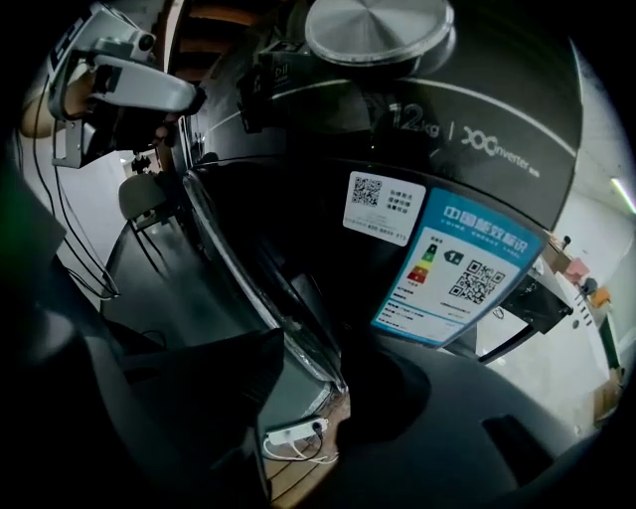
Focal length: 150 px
Under 10 cm from the camera, the QR sticker near x=384, y=205? (yes/no) Answer: yes
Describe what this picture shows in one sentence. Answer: A fisheye view shows the front of a dark appliance marked 12kg, with a silver knob and two labels with QR codes, and a gripper-like device held at the upper left.
distance the QR sticker near x=384, y=205 and point x=421, y=214
[cm] No need to be exact. Answer: 2 cm
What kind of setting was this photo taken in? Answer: An indoor room.
Is point x=406, y=194 more distant from the camera than 2.6 cm? (yes/no) Answer: yes
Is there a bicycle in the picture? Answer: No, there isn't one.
At what distance from the camera does point x=421, y=214 appear, in cm? No need to be exact. Answer: 6 cm
